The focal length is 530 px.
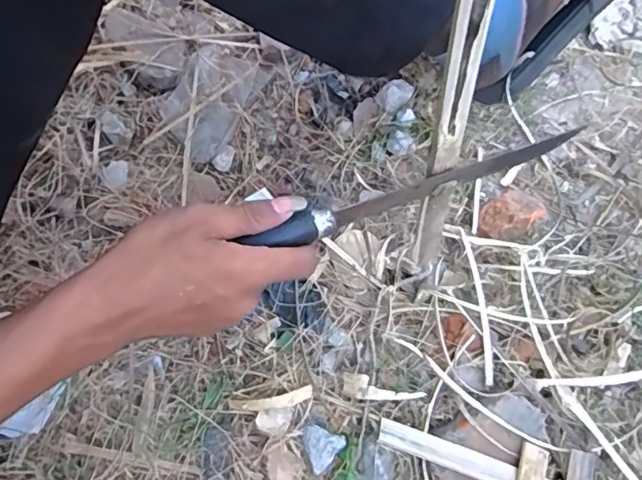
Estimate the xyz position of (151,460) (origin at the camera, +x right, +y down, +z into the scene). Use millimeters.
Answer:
(-126, 164, 392)

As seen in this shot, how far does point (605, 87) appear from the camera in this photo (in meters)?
0.560

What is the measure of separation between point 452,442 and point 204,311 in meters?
0.221

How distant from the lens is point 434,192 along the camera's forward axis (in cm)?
36.8

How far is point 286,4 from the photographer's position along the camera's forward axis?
13.69 inches

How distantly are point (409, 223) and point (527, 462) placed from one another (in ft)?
0.717

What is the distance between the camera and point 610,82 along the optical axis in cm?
55.7

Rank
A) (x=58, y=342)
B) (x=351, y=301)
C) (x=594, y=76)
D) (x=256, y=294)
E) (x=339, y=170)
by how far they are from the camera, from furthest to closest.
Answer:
(x=594, y=76)
(x=339, y=170)
(x=351, y=301)
(x=256, y=294)
(x=58, y=342)

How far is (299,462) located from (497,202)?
0.288 meters

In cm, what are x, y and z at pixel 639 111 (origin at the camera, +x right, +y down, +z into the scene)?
(33.9, -13.7, 56.3)

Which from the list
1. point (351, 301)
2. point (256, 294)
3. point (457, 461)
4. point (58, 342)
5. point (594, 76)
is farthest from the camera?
point (594, 76)

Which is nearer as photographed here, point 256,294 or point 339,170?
point 256,294

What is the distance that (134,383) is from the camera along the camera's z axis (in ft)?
1.361

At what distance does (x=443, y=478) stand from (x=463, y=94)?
0.281m

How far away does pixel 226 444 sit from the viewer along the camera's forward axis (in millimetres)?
398

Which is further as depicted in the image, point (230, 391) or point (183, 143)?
point (183, 143)

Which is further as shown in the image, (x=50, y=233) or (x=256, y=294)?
(x=50, y=233)

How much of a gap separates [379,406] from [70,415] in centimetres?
23.9

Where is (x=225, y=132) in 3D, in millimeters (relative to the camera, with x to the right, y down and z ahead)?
(-94, -106, 519)

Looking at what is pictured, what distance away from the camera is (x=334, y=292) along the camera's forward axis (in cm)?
46.2

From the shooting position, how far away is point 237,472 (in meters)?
0.394

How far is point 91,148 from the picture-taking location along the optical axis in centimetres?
50.9

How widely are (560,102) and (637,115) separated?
85 mm
